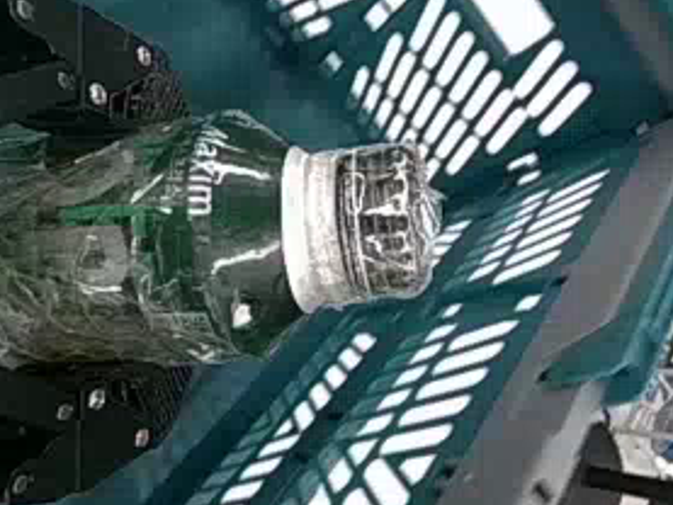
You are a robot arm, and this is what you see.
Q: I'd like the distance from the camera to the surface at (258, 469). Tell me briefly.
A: 10.7 inches.
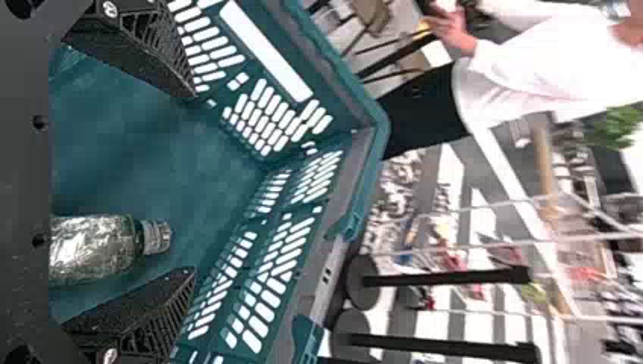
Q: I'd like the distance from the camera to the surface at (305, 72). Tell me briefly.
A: 15.5 inches.
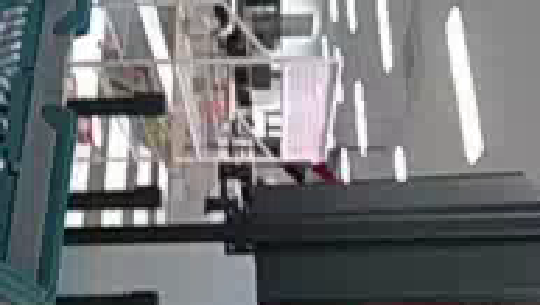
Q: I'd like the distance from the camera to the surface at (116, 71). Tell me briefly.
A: 84.3 inches.
